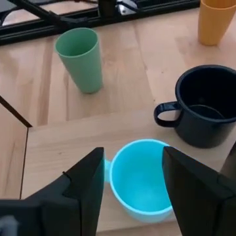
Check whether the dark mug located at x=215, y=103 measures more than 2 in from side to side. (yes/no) Yes
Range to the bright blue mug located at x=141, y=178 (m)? 0.304
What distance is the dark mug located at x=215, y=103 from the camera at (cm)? 35.5
